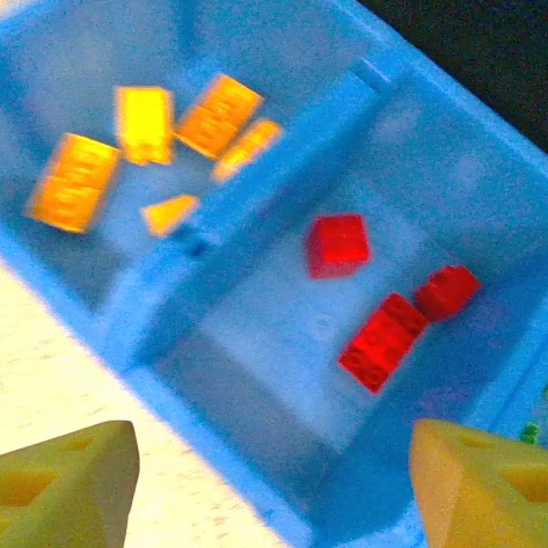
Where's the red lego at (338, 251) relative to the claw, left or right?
right
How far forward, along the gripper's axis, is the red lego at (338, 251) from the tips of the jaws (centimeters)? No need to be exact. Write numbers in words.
twenty centimetres
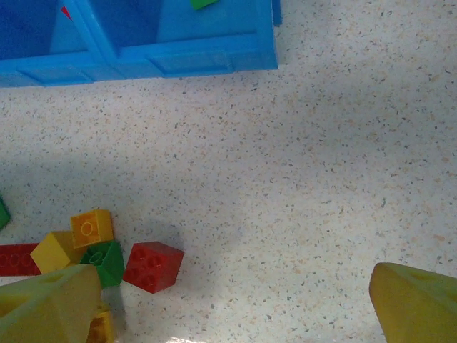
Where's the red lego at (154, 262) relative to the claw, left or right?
left
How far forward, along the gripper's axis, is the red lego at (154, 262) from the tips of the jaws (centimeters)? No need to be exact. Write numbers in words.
ten centimetres
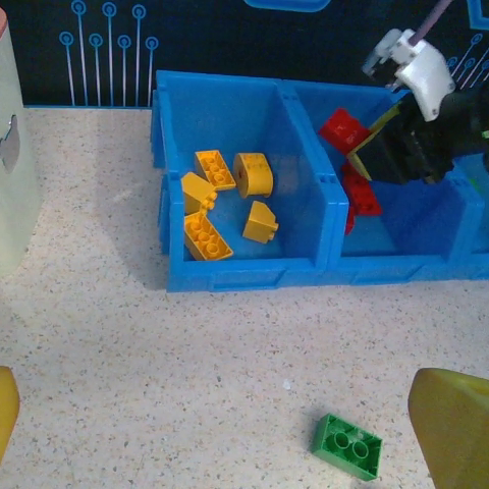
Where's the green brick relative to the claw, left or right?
right
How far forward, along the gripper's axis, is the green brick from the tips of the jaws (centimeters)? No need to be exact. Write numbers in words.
fifteen centimetres
